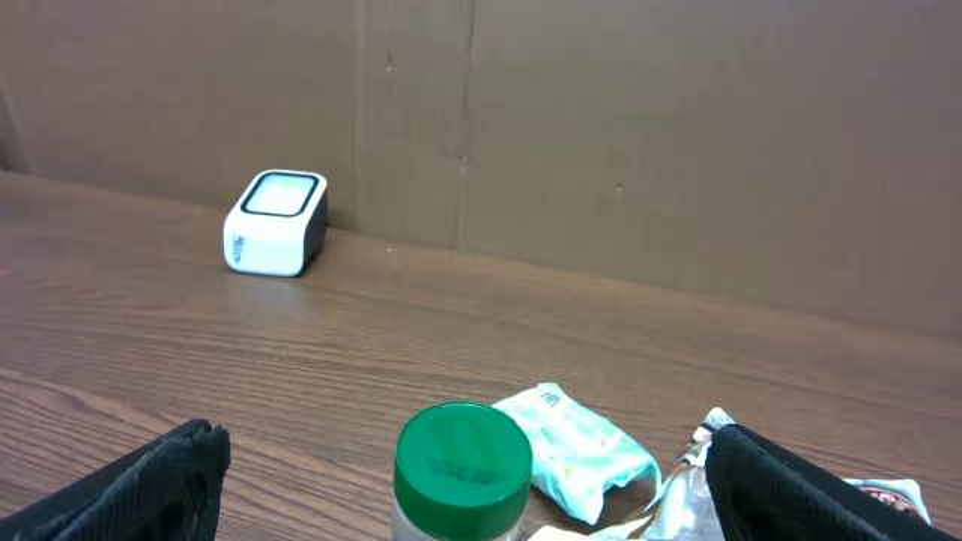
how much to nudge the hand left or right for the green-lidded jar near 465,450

left: 0.006m

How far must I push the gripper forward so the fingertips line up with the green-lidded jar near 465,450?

approximately 0.100m

